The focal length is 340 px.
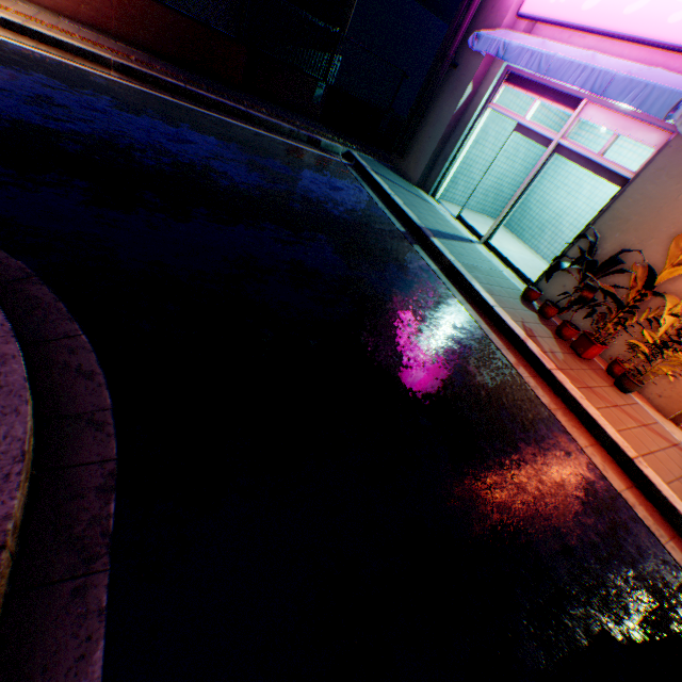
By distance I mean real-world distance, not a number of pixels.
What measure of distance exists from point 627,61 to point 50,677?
399 inches

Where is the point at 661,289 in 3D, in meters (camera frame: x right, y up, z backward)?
(5.05, 0.82, -5.38)

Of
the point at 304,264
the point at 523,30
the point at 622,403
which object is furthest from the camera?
the point at 523,30

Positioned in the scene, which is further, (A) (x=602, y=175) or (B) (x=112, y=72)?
(B) (x=112, y=72)

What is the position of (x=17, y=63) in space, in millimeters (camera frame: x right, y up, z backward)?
(-5228, 4487, -5512)

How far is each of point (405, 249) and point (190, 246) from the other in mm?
4078

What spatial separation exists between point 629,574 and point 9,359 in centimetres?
504

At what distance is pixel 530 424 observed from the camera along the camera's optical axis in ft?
13.4

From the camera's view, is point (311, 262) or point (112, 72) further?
point (112, 72)

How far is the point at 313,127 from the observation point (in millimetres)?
10266

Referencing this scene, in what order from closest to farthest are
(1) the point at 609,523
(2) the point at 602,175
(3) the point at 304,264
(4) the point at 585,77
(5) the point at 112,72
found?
(1) the point at 609,523 → (3) the point at 304,264 → (4) the point at 585,77 → (2) the point at 602,175 → (5) the point at 112,72

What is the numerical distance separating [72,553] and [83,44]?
31.7ft

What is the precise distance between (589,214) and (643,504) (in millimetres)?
8001

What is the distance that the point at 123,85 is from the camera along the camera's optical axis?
22.2 feet

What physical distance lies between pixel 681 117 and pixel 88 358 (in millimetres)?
7632

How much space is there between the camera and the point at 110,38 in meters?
8.00

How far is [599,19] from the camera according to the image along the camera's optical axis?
6.10 metres

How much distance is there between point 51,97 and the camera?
514 cm

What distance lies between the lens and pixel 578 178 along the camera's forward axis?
9.30 m

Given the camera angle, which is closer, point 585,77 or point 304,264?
point 304,264

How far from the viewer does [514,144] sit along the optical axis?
31.6 ft

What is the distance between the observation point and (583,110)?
21.6 feet

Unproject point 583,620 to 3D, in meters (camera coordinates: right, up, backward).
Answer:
(1.81, -2.08, -2.54)
